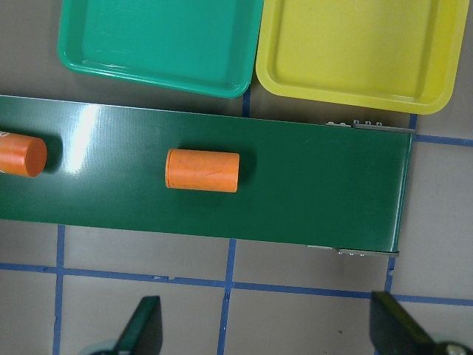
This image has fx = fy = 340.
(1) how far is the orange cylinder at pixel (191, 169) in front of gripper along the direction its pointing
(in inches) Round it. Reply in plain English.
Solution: The forward offset of the orange cylinder at pixel (191, 169) from the gripper's fingertips along the gripper's pointing direction is 9 in.
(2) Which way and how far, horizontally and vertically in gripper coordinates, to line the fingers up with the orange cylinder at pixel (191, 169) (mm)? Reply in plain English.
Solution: To line the gripper up with the orange cylinder at pixel (191, 169) in its own frame, it should move 66 mm left and 41 mm up.
